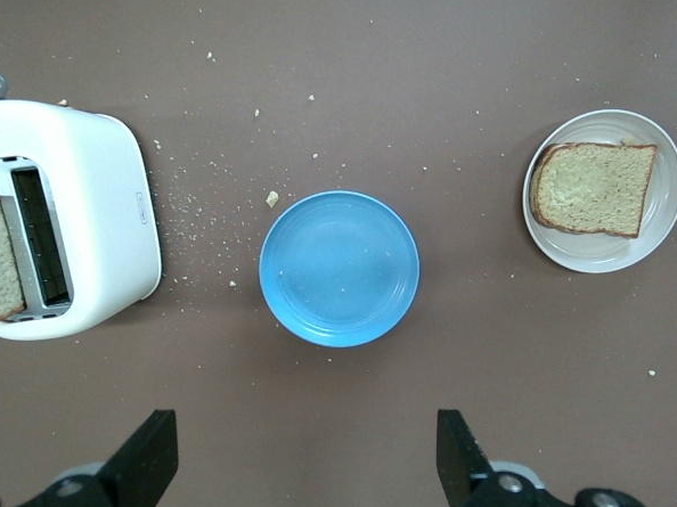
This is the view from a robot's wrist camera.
Using the blue plate located at <339, 259> as the anchor, say whether the white toaster is right or left of it in the image.
left

Considering only the image's vertical axis, to reach the white toaster, which way does the blue plate located at <339, 259> need to move?
up

Hey, if I nudge the gripper 0.54 m forward, are the fingertips going to end up past the white toaster? (yes/no)
yes

Moving the gripper 0.9 m ahead, are its fingertips left short of the blue plate located at <339, 259>? (yes/no)
no

